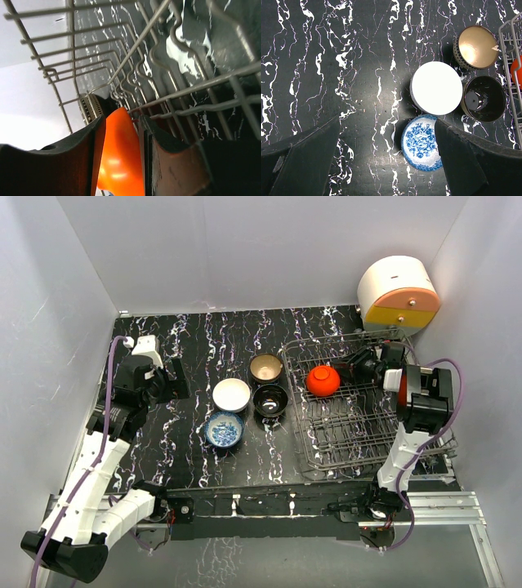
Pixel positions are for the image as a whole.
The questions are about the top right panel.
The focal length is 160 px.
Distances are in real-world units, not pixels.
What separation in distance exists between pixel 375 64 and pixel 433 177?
1.020 feet

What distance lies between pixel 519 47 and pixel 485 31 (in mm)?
172

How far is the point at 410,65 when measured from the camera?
409mm

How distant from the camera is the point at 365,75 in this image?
0.39m

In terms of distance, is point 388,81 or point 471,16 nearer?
point 388,81

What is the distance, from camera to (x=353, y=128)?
0.37 m

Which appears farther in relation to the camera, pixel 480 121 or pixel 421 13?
pixel 421 13

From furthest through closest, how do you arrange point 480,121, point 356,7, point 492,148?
point 356,7, point 480,121, point 492,148

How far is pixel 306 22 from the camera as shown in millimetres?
378

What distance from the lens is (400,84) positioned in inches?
15.67

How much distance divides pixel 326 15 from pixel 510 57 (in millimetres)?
525

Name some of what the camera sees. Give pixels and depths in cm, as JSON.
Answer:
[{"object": "white bowl", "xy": [436, 87], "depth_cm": 34.5}]

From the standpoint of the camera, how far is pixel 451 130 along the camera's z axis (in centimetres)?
11.1

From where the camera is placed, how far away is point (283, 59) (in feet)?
1.18

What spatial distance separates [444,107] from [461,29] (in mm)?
257

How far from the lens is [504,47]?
18.02 inches

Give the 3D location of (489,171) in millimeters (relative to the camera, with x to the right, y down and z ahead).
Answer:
(45, 32, 70)

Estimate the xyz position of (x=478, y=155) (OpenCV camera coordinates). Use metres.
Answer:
(0.044, 0.028, 0.078)
